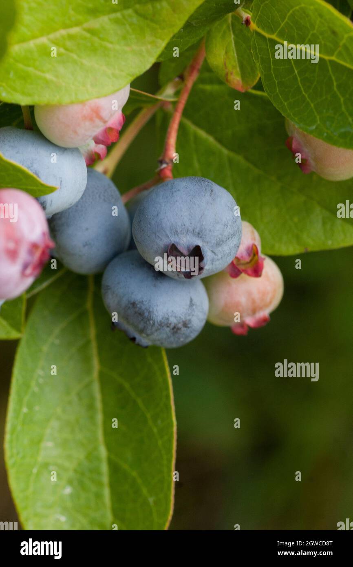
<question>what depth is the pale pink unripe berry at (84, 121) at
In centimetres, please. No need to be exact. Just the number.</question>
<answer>12</answer>
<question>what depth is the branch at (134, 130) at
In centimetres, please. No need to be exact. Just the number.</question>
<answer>16</answer>
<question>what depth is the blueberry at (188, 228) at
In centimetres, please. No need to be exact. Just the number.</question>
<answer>12</answer>
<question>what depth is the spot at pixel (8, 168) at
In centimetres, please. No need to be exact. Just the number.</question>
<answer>11</answer>
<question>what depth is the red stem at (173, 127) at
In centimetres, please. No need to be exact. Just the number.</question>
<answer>14</answer>
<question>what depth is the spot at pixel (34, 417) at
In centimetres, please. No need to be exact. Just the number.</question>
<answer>16</answer>
